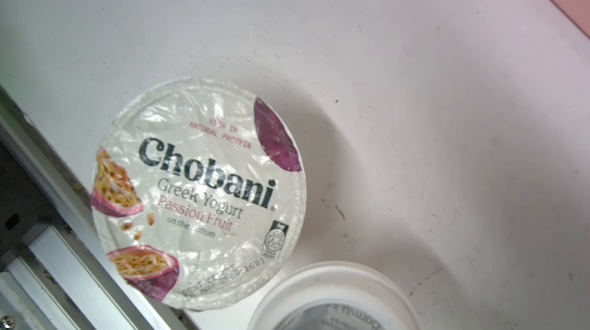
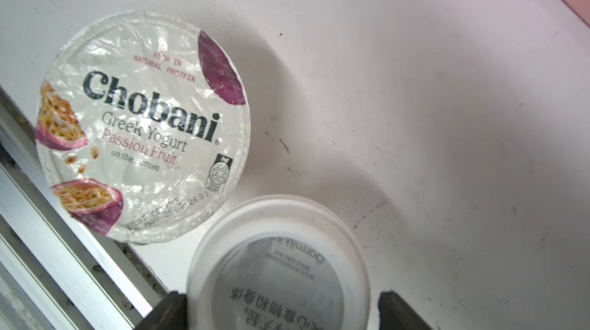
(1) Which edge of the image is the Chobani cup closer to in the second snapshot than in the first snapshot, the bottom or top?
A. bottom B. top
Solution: B
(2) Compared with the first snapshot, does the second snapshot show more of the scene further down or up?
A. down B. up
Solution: A
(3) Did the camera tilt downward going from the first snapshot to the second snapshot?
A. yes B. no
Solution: A
